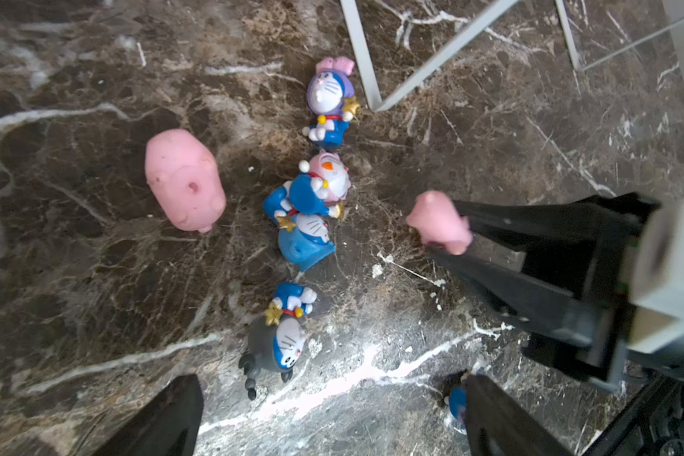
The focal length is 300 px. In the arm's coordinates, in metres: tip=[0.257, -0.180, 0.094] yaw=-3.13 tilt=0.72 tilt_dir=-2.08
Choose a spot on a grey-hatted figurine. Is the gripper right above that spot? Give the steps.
Grey-hatted figurine: at (277, 342)
Spot straight below the gripper: (285, 346)
Gap right in the image ≈ -0.004 m
Gap up in the image ≈ 0.002 m
Image right, in the arm's axes = (cos(yaw), sin(yaw)) = (cos(-3.13), sin(-3.13)) = (-1.000, -0.012)
Image up, in the arm's axes = (-sin(yaw), cos(yaw)) = (0.012, -1.000)
Move = gap right * image right + gap up * image up = -0.004 * (-1.000, -0.012) + 0.002 * (0.012, -1.000) = (0.004, -0.002) m
Target = tip + move = (0.257, -0.180) + (0.004, -0.002) = (0.261, -0.182) m
Length of the move = sqrt(0.004^2 + (-0.002)^2) = 0.004 m
Lined up (within 0.02 m)? 0.004 < 0.02, so yes
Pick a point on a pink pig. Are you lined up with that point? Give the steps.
Pink pig: at (182, 178)
Spot straight below the gripper: (285, 346)
Gap right in the image ≈ -0.050 m
Gap up in the image ≈ 0.076 m
Image right, in the arm's axes = (cos(yaw), sin(yaw)) = (cos(-3.13), sin(-3.13)) = (-1.000, -0.012)
Image up, in the arm's axes = (-sin(yaw), cos(yaw)) = (0.012, -1.000)
Move = gap right * image right + gap up * image up = -0.050 * (-1.000, -0.012) + 0.076 * (0.012, -1.000) = (0.051, -0.075) m
Target = tip + move = (0.257, -0.180) + (0.051, -0.075) = (0.308, -0.255) m
Length of the move = sqrt(0.051^2 + (-0.075)^2) = 0.091 m
Lined up (within 0.02 m)? 0.091 >= 0.02, so no
